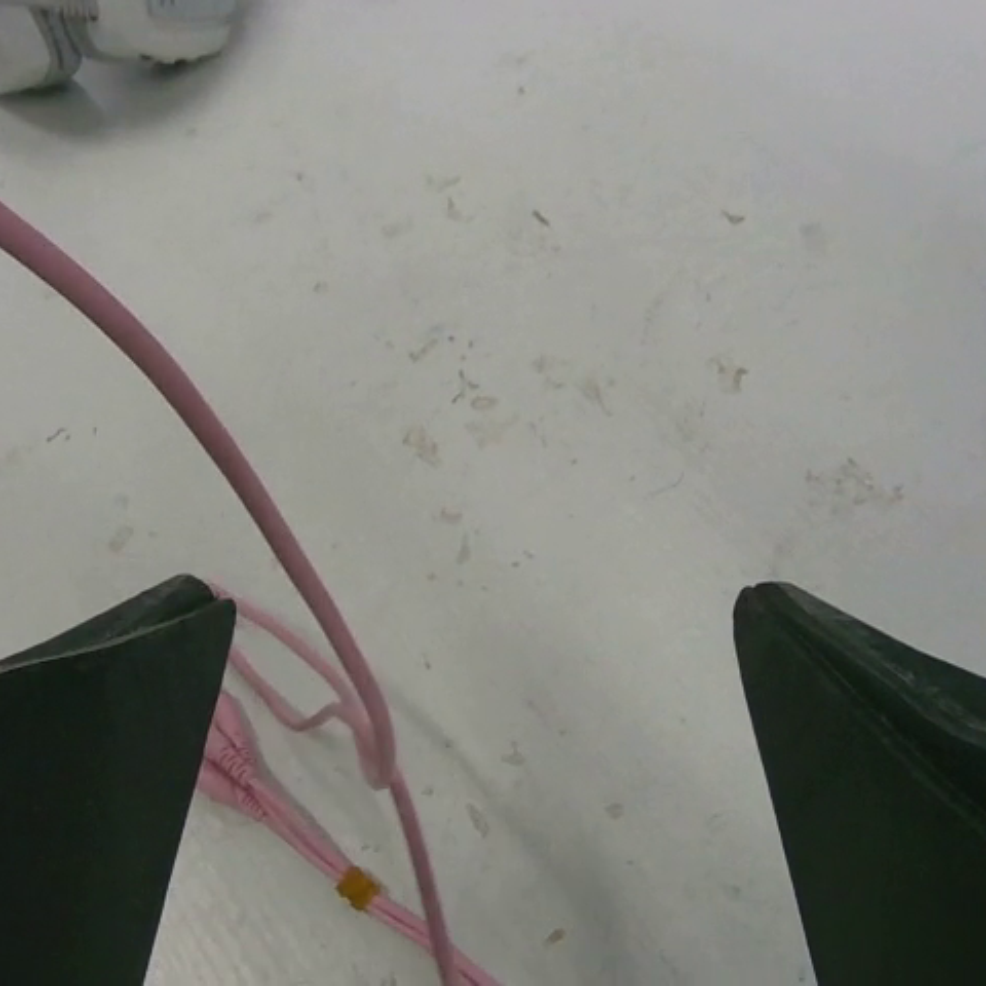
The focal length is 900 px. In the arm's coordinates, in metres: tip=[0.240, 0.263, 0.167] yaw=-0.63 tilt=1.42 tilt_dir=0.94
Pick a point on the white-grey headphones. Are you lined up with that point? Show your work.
White-grey headphones: at (21, 42)
Spot straight below the gripper: (499, 814)
Error right in the picture: about -0.224 m
Error up in the picture: about 0.340 m
Picture right, in the arm's axes = (cos(yaw), sin(yaw)) = (cos(-0.63), sin(-0.63)) = (0.808, -0.589)
Picture up, in the arm's axes = (-sin(yaw), cos(yaw)) = (0.589, 0.808)
Move = error right * picture right + error up * picture up = -0.224 * (0.808, -0.589) + 0.340 * (0.589, 0.808) = (0.019, 0.407) m
Target = tip + move = (0.240, 0.263) + (0.019, 0.407) = (0.259, 0.670) m
Length of the move = sqrt(0.019^2 + 0.407^2) = 0.407 m
Lined up (within 0.02 m)? 0.407 >= 0.02, so no
